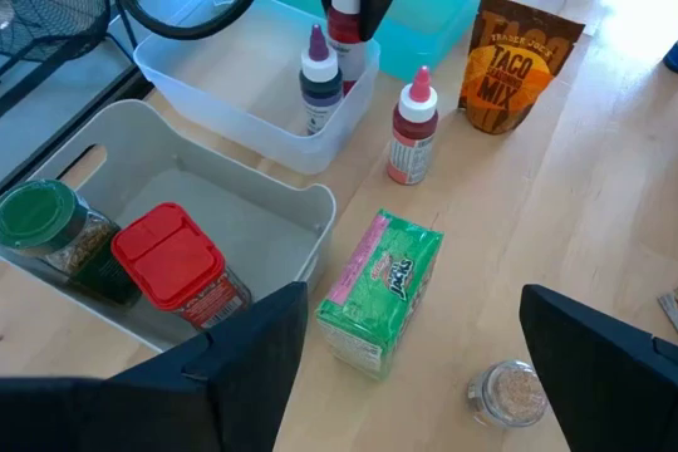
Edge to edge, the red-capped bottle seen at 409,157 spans 3.2 cm.
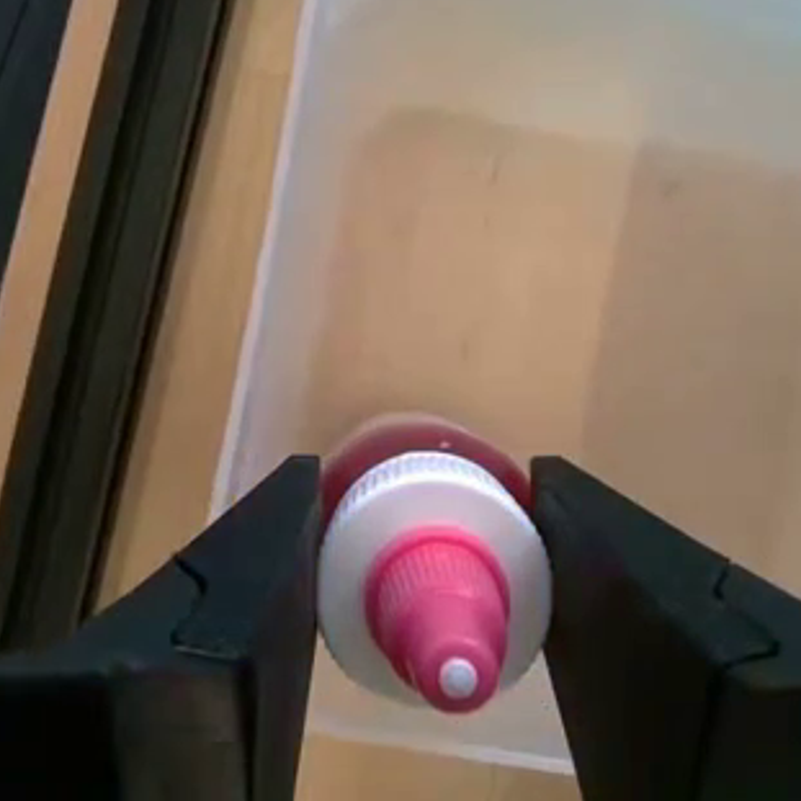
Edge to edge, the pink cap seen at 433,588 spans 1.4 cm.
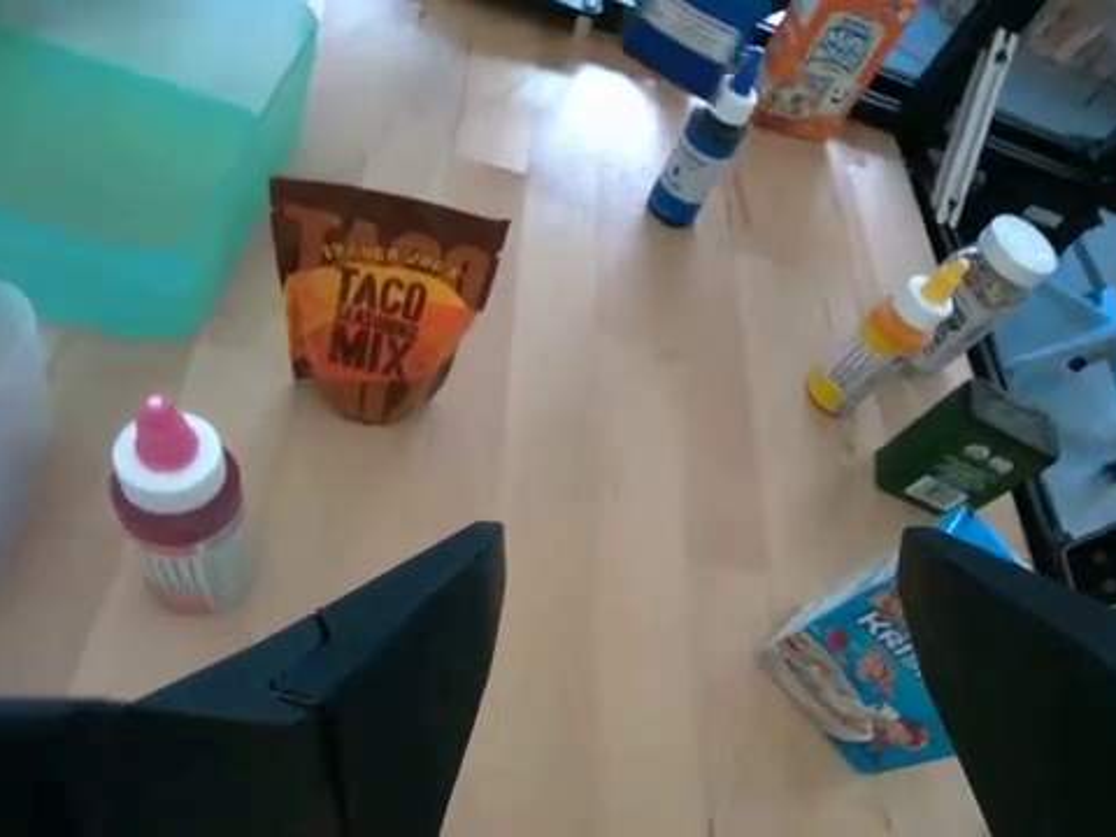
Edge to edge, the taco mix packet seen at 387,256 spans 7.1 cm.
